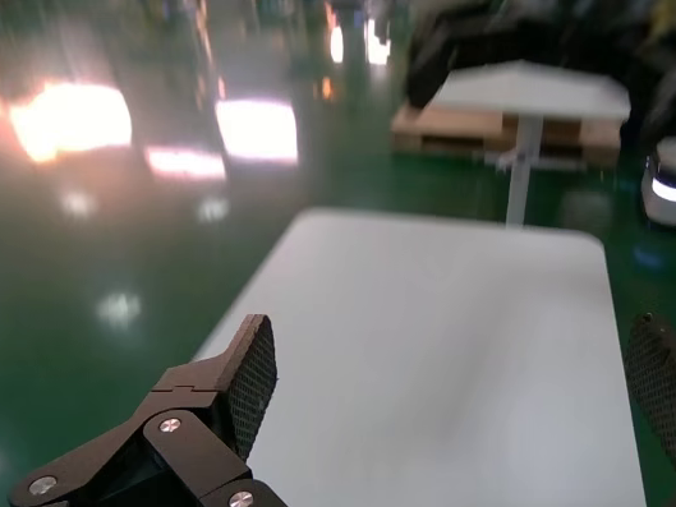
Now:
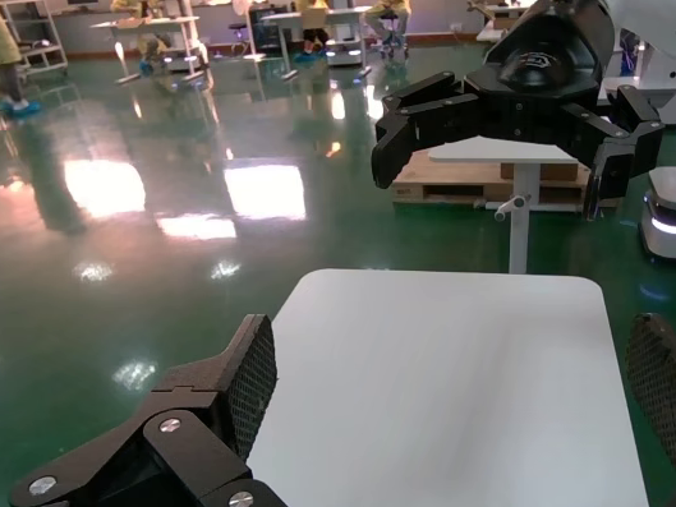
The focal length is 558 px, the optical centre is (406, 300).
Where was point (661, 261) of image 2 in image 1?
[657, 226]
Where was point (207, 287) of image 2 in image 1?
[196, 228]
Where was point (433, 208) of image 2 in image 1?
[431, 158]
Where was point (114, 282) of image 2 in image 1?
[99, 217]
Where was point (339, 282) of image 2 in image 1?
[332, 229]
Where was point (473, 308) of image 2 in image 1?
[472, 263]
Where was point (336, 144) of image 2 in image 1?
[333, 85]
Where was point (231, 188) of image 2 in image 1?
[222, 124]
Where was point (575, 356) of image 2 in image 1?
[573, 319]
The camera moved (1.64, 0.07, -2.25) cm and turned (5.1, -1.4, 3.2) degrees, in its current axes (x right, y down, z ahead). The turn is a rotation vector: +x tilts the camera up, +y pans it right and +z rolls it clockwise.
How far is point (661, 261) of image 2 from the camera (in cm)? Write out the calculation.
Same point in image 1: (657, 226)
Lens distortion: small
Without the rotation = (657, 226) rotated by (-5.1, 1.4, -3.2) degrees = (668, 261)
Disparity in x = 668 - 661 = 7 px, too small to triangulate
Depth by eye ≈ 215.9 cm
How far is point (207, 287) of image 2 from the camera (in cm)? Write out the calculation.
Same point in image 1: (196, 228)
Lens distortion: small
Without the rotation = (196, 228) rotated by (-5.1, 1.4, -3.2) degrees = (210, 290)
Disparity in x = 210 - 207 = 3 px, too small to triangulate
Depth by eye ≈ 234.2 cm
